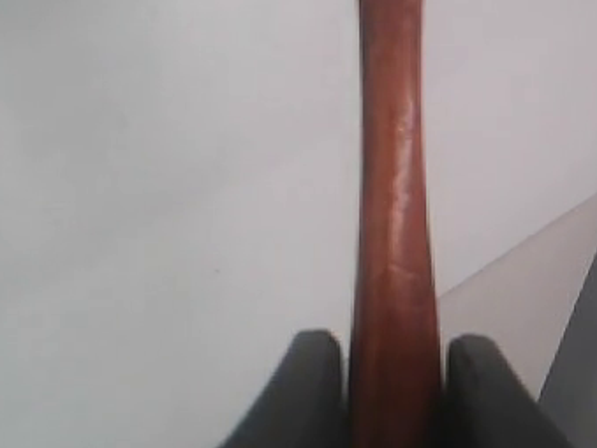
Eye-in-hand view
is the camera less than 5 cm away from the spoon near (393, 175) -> No.
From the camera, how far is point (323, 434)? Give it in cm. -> 9.4 cm.
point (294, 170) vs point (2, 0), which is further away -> Point (294, 170).
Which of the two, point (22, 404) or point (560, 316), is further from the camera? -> Point (560, 316).
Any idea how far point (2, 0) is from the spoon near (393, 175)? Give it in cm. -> 20.2 cm.
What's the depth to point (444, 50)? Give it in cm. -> 42.5 cm.
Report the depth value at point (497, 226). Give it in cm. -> 60.3 cm.
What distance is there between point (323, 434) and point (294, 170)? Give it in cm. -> 32.4 cm.
